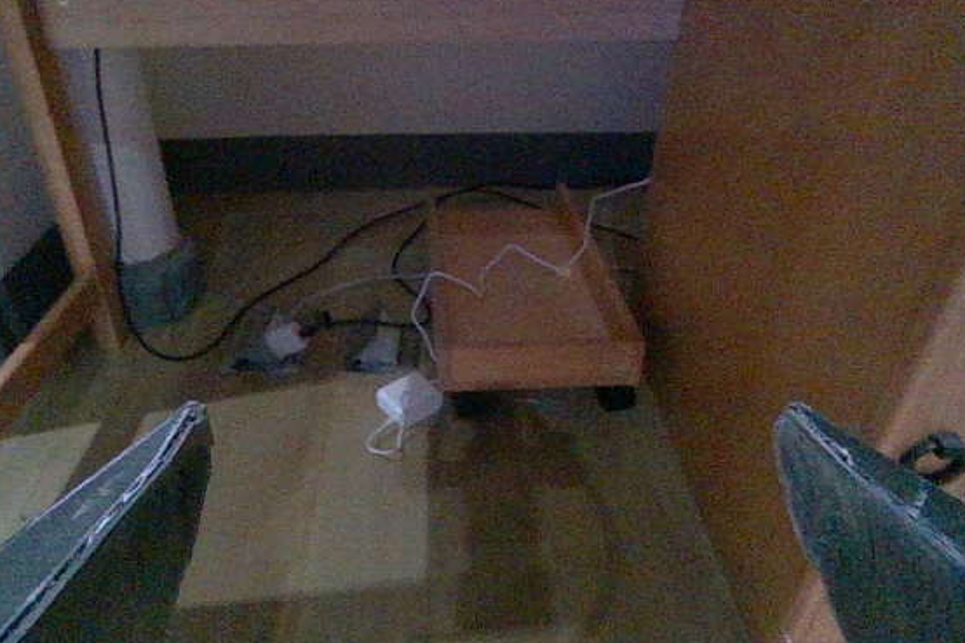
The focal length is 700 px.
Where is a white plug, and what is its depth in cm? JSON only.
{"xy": [408, 399], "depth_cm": 86.6}
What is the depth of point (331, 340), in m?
0.994
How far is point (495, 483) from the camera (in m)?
0.779
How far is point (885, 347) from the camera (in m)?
0.425
